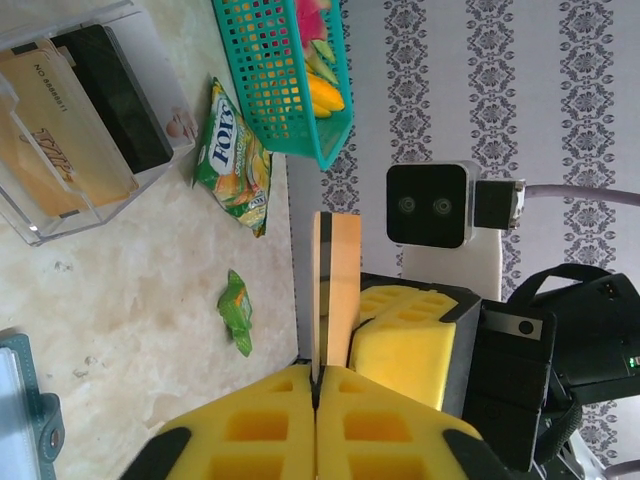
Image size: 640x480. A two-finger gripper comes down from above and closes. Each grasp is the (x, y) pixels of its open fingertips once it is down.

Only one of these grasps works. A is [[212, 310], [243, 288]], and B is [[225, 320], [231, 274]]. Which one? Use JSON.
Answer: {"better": "A", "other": "too_narrow"}

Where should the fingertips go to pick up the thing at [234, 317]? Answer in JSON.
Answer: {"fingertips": [[223, 290], [238, 357]]}

